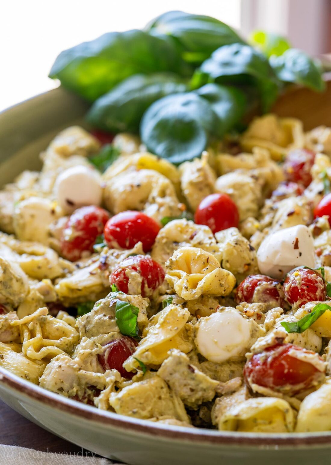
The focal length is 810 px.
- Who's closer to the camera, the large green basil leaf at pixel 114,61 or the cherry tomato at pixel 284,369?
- The cherry tomato.
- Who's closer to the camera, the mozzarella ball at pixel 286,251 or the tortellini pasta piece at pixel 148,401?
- The tortellini pasta piece.
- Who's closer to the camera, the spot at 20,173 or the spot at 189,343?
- The spot at 189,343.
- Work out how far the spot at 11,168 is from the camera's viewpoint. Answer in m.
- 0.451 metres.
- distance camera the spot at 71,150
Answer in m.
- 0.448 metres.
